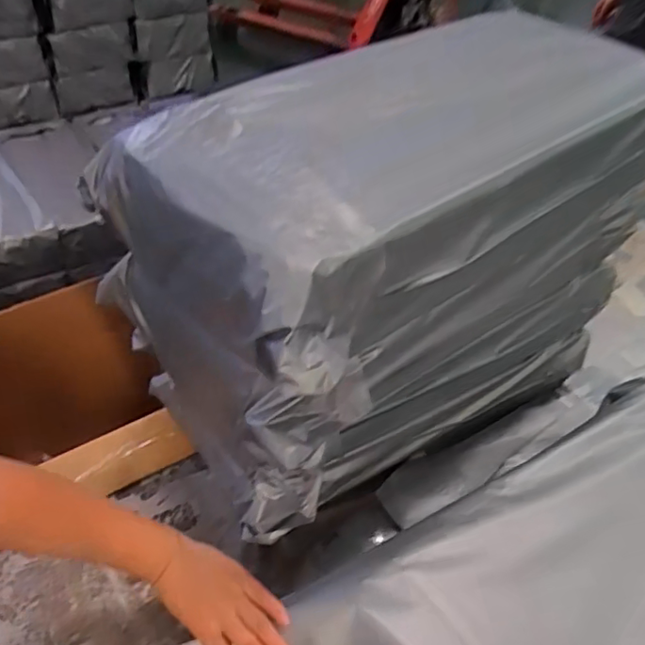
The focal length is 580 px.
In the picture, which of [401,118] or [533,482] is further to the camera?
[533,482]

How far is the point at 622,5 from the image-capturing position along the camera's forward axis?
2353mm

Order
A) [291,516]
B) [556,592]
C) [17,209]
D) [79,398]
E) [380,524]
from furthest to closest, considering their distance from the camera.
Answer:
[17,209]
[79,398]
[380,524]
[291,516]
[556,592]

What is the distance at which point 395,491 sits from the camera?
28.46 inches

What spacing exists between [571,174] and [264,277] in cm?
32.6

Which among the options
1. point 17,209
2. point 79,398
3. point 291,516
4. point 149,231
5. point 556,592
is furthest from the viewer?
point 17,209

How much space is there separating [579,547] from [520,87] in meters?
0.44

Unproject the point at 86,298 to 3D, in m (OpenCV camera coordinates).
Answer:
(-0.363, -0.032, 0.870)

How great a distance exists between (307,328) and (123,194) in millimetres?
200

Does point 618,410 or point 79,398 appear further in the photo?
point 79,398

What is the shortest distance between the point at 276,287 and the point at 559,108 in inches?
14.38

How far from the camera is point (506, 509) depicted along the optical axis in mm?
610

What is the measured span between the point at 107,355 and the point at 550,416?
699 mm

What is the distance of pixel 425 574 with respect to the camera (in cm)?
53.2

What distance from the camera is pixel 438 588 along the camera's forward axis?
0.52m

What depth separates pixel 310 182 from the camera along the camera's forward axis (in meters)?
0.41

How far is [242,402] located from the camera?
1.578ft

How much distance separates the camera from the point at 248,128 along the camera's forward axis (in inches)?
17.44

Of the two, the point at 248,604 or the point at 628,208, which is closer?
the point at 248,604

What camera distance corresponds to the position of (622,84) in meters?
0.64

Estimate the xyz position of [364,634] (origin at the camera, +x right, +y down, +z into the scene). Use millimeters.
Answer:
(39, 281, 491)

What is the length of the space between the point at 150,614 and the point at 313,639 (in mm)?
197

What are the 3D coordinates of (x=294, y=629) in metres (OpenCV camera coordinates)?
(-0.025, 0.286, 0.500)
